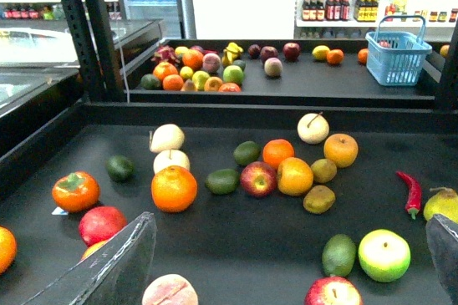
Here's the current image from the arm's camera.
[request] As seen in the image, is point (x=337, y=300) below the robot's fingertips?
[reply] yes
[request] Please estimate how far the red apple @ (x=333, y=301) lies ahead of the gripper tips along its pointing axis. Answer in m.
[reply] 0.225
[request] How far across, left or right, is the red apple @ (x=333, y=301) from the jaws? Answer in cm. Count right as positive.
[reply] +9.3
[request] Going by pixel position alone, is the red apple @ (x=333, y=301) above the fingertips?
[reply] no
